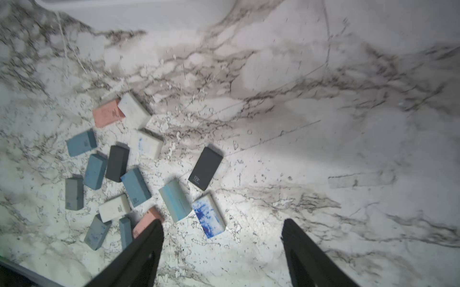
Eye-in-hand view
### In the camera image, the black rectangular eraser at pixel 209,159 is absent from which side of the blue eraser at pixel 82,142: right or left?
left

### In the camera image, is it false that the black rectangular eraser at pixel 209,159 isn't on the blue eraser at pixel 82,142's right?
yes

